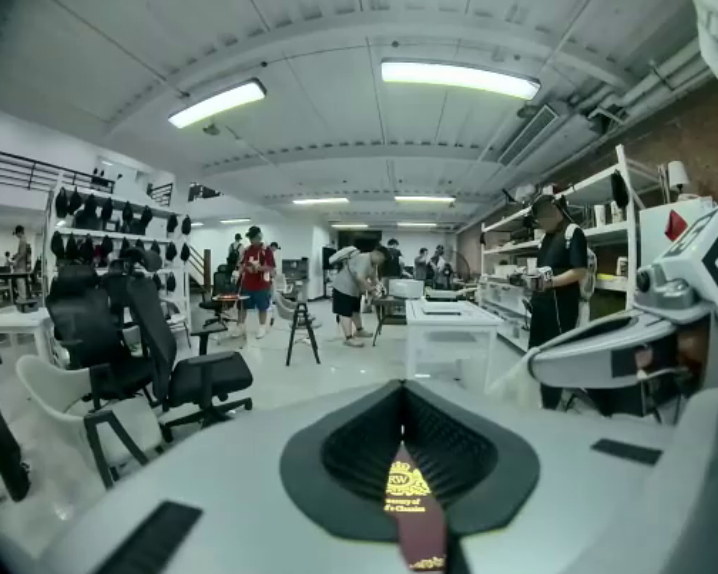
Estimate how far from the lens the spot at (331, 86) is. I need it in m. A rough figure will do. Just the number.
1.66
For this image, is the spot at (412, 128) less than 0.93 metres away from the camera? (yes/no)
no
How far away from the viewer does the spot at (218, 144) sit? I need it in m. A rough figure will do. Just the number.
2.68
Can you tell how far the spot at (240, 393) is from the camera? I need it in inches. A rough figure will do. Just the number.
67
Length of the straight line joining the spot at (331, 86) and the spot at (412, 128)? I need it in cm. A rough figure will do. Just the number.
116
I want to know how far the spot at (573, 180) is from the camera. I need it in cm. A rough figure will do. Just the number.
165
